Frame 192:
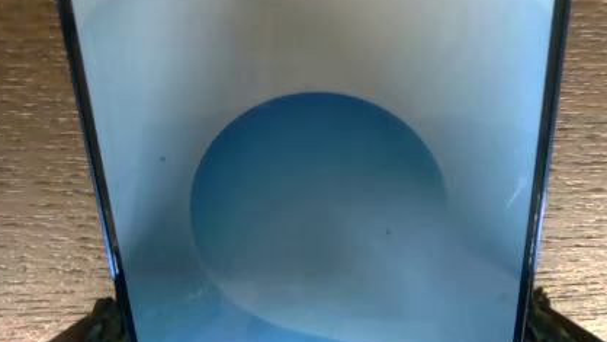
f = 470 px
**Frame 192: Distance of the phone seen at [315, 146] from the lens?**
The depth at the phone seen at [315, 146] is 2.9 in.

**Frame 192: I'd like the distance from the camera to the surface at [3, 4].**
The depth of the surface at [3, 4] is 3.2 in.

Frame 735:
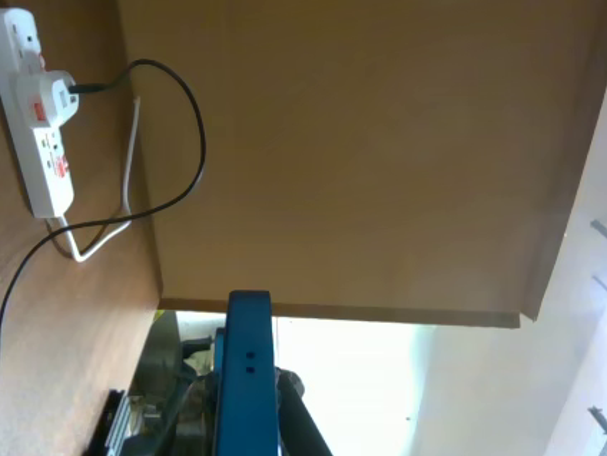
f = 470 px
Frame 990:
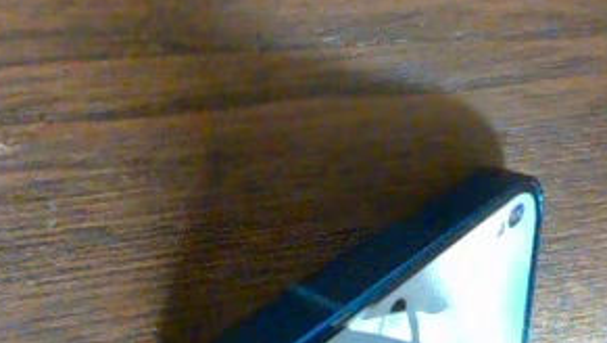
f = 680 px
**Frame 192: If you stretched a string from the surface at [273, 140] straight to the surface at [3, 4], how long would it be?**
Between the surface at [273, 140] and the surface at [3, 4], the distance is 2.0 in.

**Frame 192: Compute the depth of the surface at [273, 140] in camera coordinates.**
The image puts the surface at [273, 140] at a depth of 2.9 in.

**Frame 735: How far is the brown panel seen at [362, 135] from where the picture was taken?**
The camera is separated from the brown panel seen at [362, 135] by 33.7 in.

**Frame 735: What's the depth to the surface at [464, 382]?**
The depth at the surface at [464, 382] is 130.4 in.

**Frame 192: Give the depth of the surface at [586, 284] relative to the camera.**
The distance between the lens and the surface at [586, 284] is 3.7 in.

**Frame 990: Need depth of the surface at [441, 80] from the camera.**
The surface at [441, 80] has a depth from the camera of 3.7 in.

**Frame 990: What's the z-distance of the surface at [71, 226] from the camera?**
Looking through the camera, the surface at [71, 226] is about 3.4 in away.

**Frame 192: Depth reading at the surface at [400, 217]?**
The depth at the surface at [400, 217] is 3.0 in.

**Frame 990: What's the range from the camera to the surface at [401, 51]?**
The camera is separated from the surface at [401, 51] by 3.5 in.

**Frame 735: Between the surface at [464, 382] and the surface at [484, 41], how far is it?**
The actual distance between the surface at [484, 41] and the surface at [464, 382] is close to 117.4 in.

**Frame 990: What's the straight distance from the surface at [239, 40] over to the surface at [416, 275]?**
The straight-line distance between the surface at [239, 40] and the surface at [416, 275] is 1.4 in.

